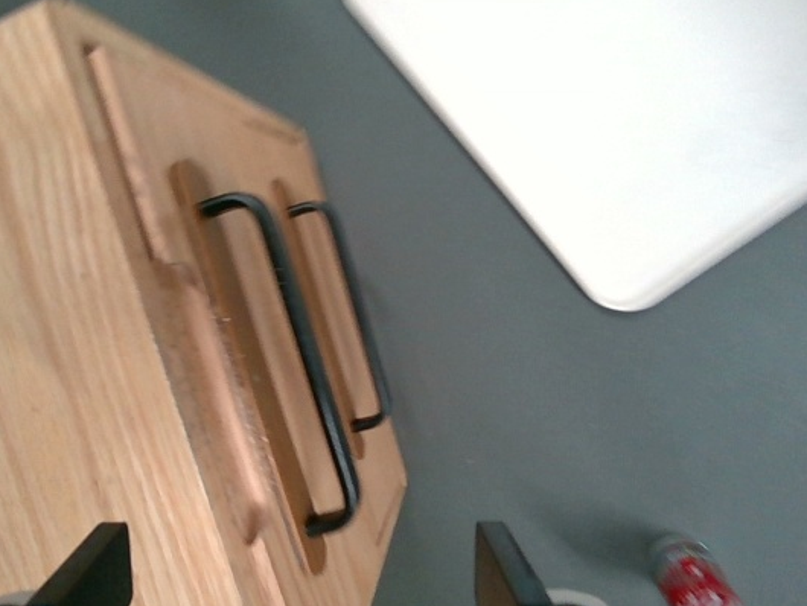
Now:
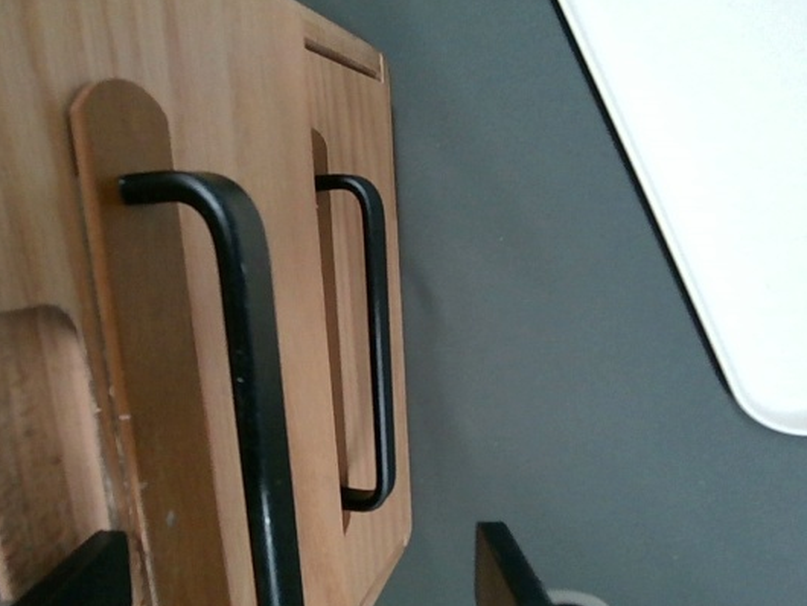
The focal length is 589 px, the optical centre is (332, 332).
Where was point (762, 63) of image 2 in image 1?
[541, 88]
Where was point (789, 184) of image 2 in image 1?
[580, 156]
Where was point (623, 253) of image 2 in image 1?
[496, 223]
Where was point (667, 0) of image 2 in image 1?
[476, 61]
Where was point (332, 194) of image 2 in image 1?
[300, 219]
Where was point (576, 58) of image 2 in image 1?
[431, 105]
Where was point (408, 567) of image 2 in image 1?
[410, 504]
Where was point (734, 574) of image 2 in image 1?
[632, 423]
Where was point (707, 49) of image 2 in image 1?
[508, 85]
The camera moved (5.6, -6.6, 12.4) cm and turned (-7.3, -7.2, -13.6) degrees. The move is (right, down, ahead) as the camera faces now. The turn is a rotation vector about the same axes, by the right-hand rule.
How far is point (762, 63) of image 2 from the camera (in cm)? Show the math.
Same point in image 1: (541, 88)
Lens distortion: small
Without the rotation = (541, 88) rotated by (7.3, 7.2, 13.6) degrees = (713, 50)
Disparity in x = 713 - 762 = -49 px
Pixels from centre = 713 - 332 = 381 px
Depth = (focal length · move right - pixels from centre · move ahead) / disparity = (589 · 5.6 - 381 · 12.4) / (-49) = (3298.4 - 4724.4) / (-49) = -1426 / (-49) = 29.1 cm
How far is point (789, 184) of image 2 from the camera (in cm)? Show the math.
Same point in image 1: (580, 156)
Lens distortion: small
Without the rotation = (580, 156) rotated by (7.3, 7.2, 13.6) degrees = (734, 137)
Disparity in x = 734 - 789 = -55 px
Pixels from centre = 734 - 332 = 402 px
Depth = (focal length · move right - pixels from centre · move ahead) / disparity = (589 · 5.6 - 402 · 12.4) / (-55) = (3298.4 - 4984.8) / (-55) = -1686.4 / (-55) = 30.7 cm
